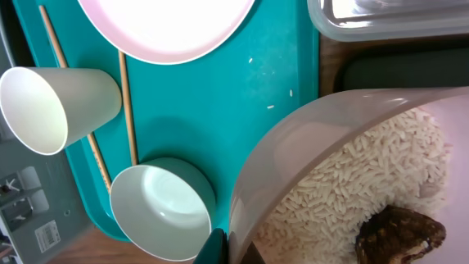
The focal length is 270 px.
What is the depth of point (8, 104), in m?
0.23
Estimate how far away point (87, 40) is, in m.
0.28
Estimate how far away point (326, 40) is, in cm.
20.8
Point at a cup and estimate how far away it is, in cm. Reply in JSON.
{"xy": [59, 102], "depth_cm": 21.1}
